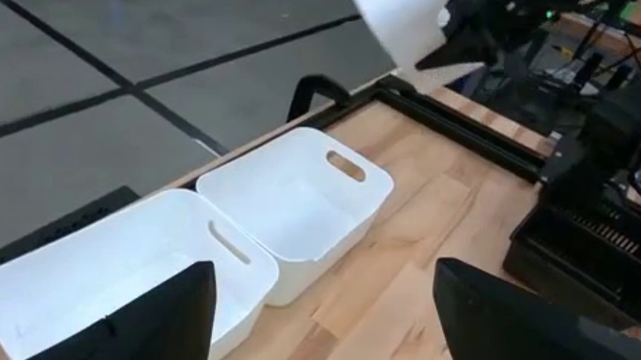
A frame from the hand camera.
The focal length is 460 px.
Out of the spot at <311, 350> and the spot at <511, 253>, closest to the camera is the spot at <311, 350>.
Of the two, the spot at <290, 244> and the spot at <411, 196>, the farther is the spot at <411, 196>.
Comparing the spot at <606, 151> with the spot at <568, 292>, the nearer to the camera is the spot at <568, 292>.
